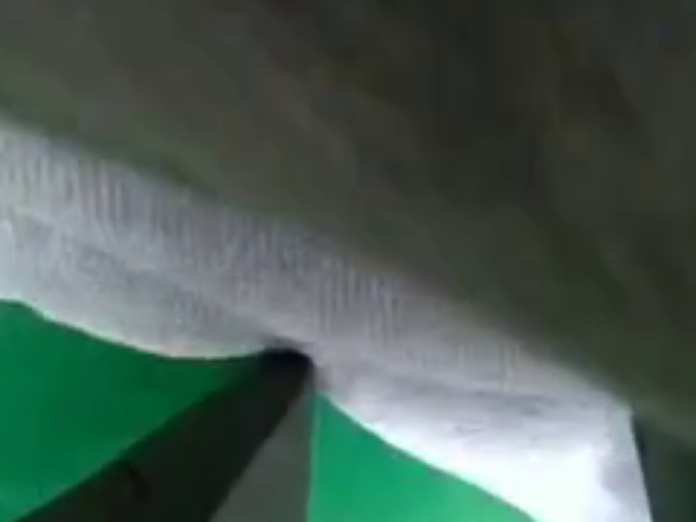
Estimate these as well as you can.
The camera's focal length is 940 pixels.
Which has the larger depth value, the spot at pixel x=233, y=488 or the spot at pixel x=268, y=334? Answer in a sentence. Out of the spot at pixel x=233, y=488 and the spot at pixel x=268, y=334, the one further from the camera is the spot at pixel x=268, y=334.
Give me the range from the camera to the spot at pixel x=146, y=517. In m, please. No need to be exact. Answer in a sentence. From the lens, the spot at pixel x=146, y=517 is about 0.07 m away.
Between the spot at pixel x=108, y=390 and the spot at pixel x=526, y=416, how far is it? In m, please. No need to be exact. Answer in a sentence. A string stretched from the spot at pixel x=526, y=416 to the spot at pixel x=108, y=390 would measure 0.05 m.
